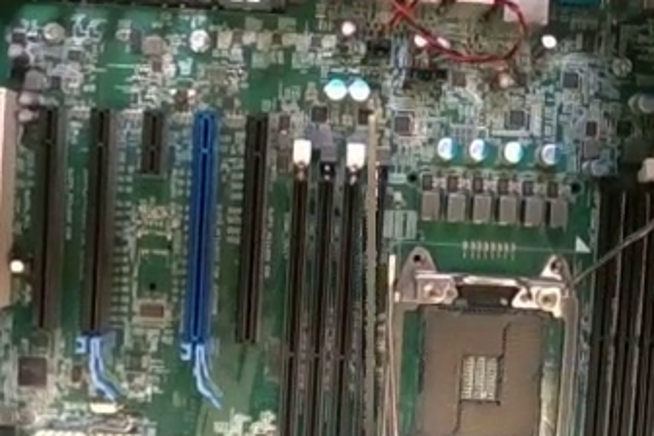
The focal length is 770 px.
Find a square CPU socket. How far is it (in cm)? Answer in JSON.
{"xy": [481, 357], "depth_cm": 31.1}
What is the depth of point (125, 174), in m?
0.305
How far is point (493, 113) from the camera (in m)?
0.307
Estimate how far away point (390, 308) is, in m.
0.308
